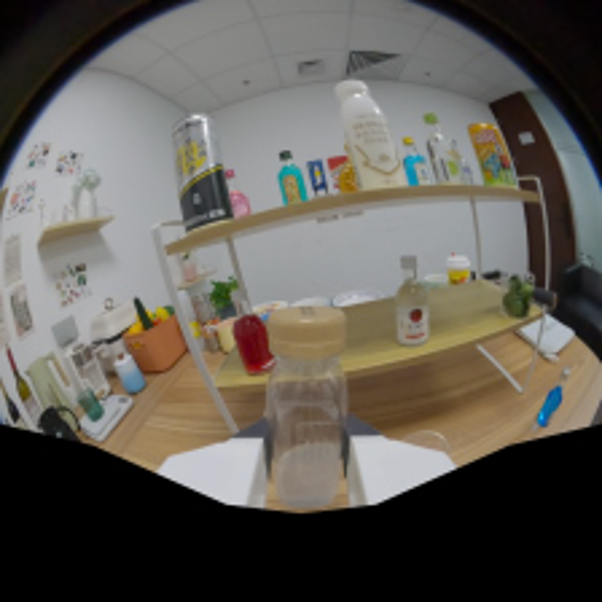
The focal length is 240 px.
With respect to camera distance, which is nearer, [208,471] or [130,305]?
[208,471]

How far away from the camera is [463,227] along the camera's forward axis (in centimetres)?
180.5

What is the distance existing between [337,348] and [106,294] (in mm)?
1109

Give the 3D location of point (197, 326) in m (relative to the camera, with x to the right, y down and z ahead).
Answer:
(-0.337, 0.078, 0.711)

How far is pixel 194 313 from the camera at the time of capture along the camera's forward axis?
70.3 centimetres

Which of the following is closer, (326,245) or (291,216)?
(291,216)

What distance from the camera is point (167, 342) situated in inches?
25.91

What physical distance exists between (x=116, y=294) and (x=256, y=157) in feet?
5.388

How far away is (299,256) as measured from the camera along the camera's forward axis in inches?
80.22

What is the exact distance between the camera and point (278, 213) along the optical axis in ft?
0.624

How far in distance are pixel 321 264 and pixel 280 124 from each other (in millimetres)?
1382

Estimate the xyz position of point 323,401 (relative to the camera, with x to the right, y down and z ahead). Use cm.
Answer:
(0.9, 4.1, 9.2)

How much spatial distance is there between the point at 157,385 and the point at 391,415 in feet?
2.041

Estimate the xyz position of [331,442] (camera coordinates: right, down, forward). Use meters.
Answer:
(0.014, 0.065, 0.095)

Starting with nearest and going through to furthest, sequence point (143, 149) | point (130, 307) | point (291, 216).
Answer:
point (291, 216) < point (130, 307) < point (143, 149)

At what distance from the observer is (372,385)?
0.423m

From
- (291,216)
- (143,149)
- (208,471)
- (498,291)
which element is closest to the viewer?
(208,471)

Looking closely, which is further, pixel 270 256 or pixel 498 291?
pixel 270 256

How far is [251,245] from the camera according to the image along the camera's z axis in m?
2.036

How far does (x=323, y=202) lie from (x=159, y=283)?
4.281ft

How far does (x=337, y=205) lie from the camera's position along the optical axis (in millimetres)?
184

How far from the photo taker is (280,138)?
1714 millimetres

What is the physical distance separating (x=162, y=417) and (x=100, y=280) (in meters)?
0.735
